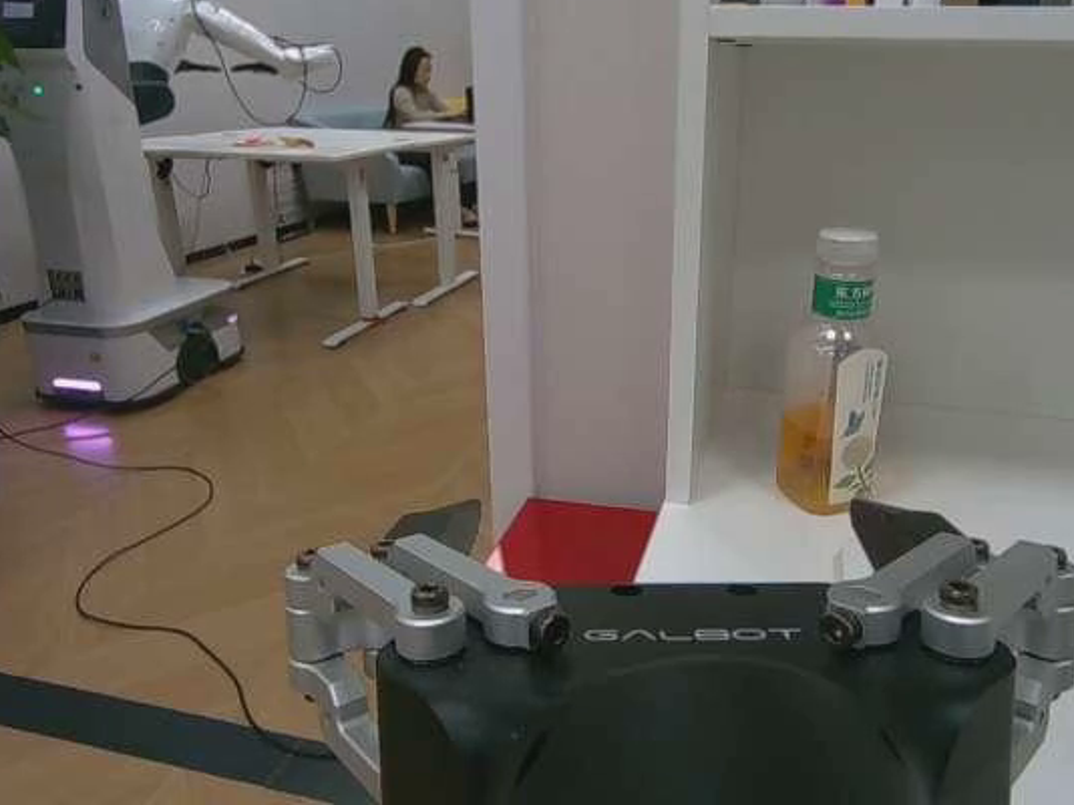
1. To pick up the bottle near (835, 377), how wide is it across?
~6.4 cm
2. Quick question, how long is the bottle near (835, 377)?
~20.4 cm
3. Distance of the bottle near (835, 377) from the lens?
~53.5 cm
